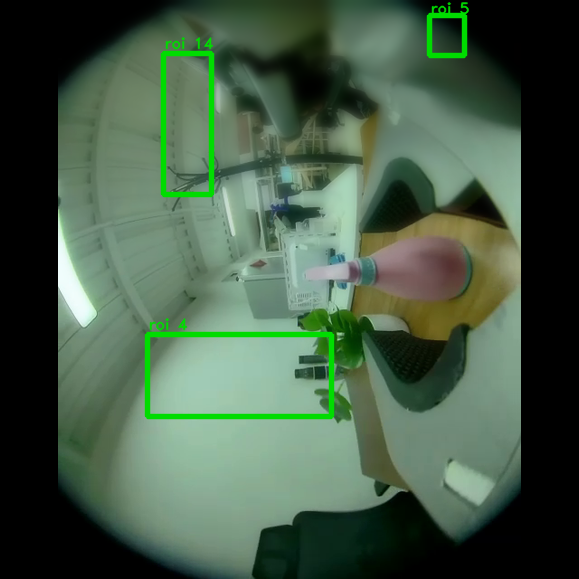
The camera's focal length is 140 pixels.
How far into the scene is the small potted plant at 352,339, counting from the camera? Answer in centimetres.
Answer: 23.2cm.
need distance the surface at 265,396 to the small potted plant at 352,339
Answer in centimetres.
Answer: 90.0cm.
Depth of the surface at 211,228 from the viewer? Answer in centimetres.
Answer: 274.0cm.
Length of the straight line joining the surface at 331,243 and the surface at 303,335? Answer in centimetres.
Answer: 95.5cm.
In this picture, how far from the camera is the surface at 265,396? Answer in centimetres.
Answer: 78.1cm.
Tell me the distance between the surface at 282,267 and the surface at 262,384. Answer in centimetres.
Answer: 101.9cm.
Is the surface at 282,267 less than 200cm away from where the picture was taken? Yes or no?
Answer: Yes.
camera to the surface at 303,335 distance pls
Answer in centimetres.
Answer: 125.1cm.
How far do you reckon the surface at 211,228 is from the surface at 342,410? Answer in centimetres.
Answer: 356.0cm.
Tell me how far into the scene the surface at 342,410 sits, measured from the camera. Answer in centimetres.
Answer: 15.9cm.
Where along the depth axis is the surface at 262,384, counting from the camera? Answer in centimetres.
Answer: 85.7cm.
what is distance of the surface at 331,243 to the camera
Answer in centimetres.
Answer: 54.4cm.
